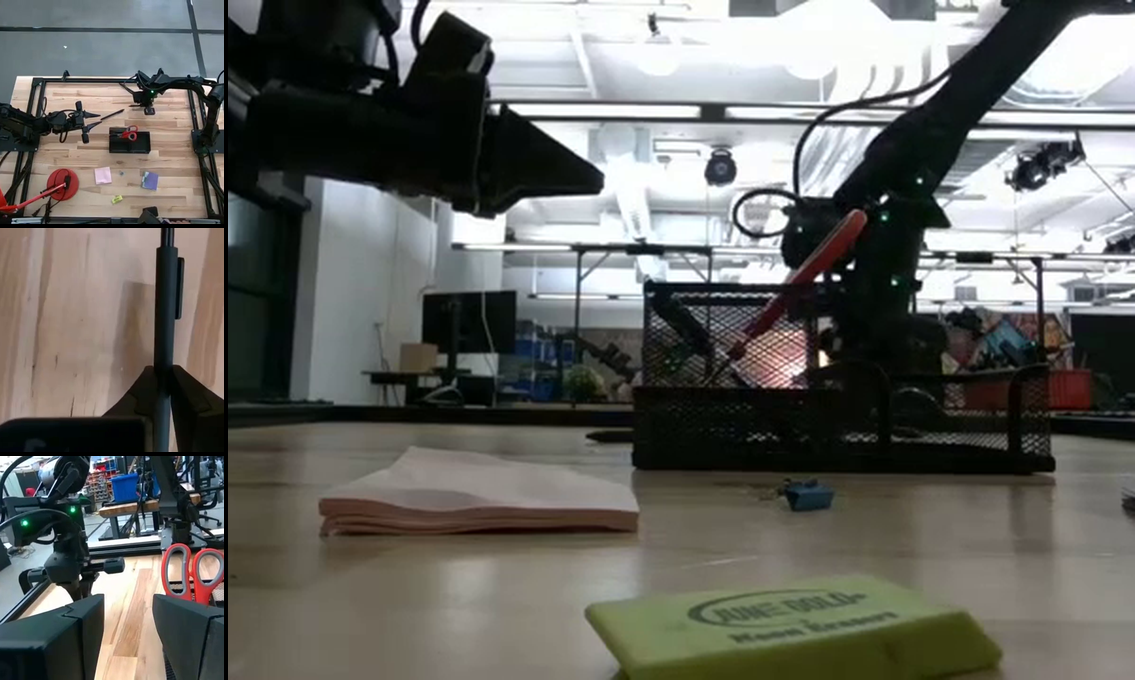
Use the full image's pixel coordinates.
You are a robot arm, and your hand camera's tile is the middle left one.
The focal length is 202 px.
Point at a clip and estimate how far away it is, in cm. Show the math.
Location: (179, 284)
Edges: (178, 319), (181, 257)
Apparent span = sqrt((181 - 178)^2 + (319 - 257)^2) = 62 px
Actual span ≈ 3.0 cm
Depth = focal length * actual span / apparent span = 202 * 3.0 / 62 = 9.8 cm
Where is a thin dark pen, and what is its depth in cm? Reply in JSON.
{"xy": [165, 309], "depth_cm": 9.4}
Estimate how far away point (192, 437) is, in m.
0.061
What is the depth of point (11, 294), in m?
0.113
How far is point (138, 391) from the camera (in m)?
0.074
